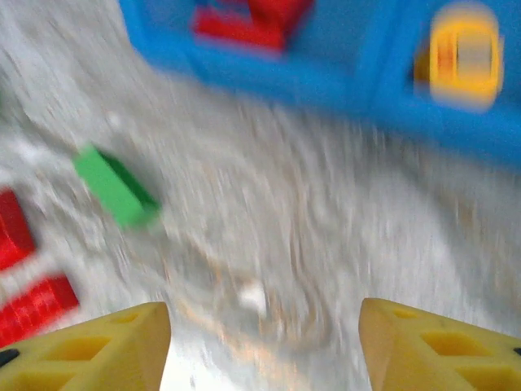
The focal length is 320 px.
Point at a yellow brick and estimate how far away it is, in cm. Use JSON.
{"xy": [465, 56], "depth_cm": 18.8}
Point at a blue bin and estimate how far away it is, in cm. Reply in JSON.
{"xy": [269, 76], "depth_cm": 18.9}
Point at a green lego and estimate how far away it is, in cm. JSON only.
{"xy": [115, 185], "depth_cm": 21.6}
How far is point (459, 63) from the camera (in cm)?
18.8
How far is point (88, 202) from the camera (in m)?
0.252
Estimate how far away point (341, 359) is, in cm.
20.8
